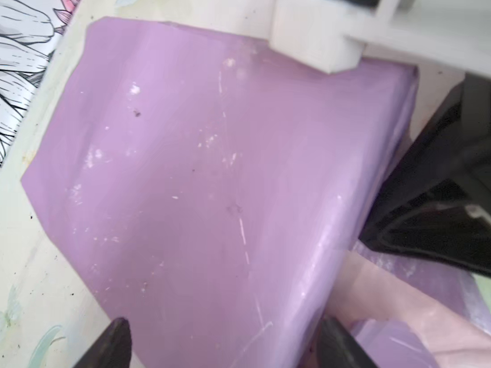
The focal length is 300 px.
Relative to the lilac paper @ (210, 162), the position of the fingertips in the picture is lower.
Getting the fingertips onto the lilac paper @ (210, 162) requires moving 0.2 in to the left, 1.2 in up and 2.2 in forward.
